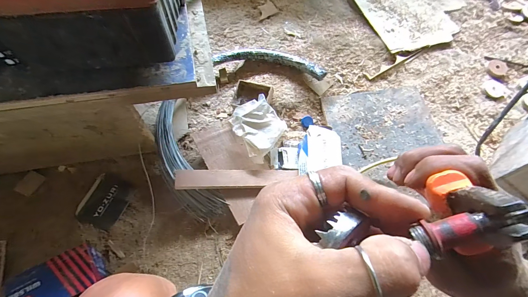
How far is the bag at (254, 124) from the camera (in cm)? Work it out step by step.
Edge pixels: (238, 105), (272, 149)
Actual span ≈ 13.9 cm
Span in pixels = √((272 - 238)² + (149 - 105)²) = 56 px
Focal length ≈ 260 px
Depth = focal length × actual span / span in pixels = 260 × 13.9 / 56 = 64.5 cm
